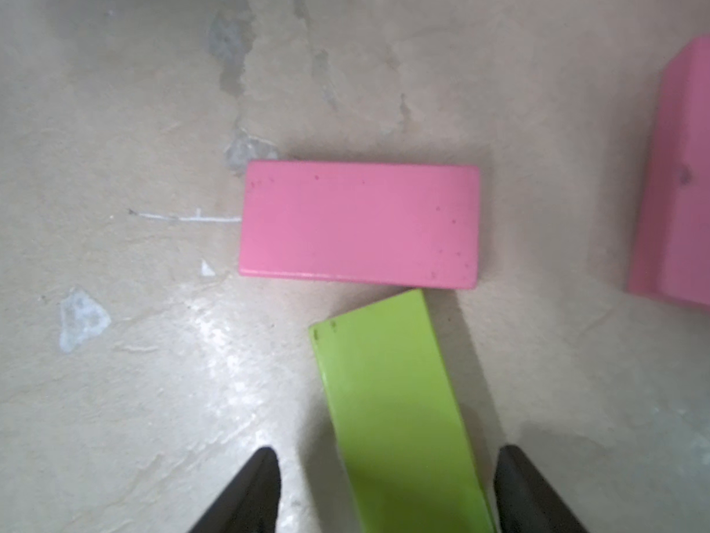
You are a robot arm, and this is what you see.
> How far away from the viewer does the pink rectangular block near (345, 222) sit, in centimeters? No need to be exact.
10 cm.
> Would a 1 cm slot accommodate the pink rectangular block near (345, 222) widthwise? Answer yes or no.
No.
> Figure out the length of the pink rectangular block near (345, 222). (Unit: centimeters) No need to be exact.
6 cm.
